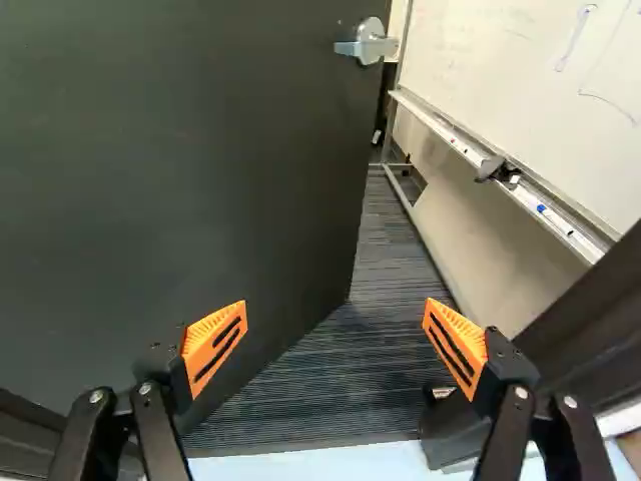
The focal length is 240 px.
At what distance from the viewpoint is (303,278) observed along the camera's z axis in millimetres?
812

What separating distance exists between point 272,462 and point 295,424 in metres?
0.12

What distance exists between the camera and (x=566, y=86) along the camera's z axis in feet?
1.93

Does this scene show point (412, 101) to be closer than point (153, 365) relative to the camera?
No

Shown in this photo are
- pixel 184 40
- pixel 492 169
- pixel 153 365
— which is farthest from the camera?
pixel 492 169

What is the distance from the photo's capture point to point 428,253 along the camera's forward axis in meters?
1.46

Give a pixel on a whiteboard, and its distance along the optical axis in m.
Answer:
(521, 70), 0.711 m

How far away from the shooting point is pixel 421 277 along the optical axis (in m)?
1.32

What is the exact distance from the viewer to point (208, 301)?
565 millimetres

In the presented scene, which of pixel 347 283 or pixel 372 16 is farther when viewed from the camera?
pixel 347 283

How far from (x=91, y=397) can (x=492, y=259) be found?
1.23 metres

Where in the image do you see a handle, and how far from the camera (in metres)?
[369,44], 0.453 metres

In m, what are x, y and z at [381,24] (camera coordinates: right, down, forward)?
(0.106, -0.468, 0.485)

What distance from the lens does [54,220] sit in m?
0.30

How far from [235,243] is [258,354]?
0.52m

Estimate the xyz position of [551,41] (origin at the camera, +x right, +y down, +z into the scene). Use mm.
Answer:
(595, -564, 610)

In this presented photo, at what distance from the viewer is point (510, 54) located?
746mm

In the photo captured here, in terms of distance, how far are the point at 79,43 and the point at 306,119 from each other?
0.34 m

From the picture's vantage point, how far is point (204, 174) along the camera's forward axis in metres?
0.41
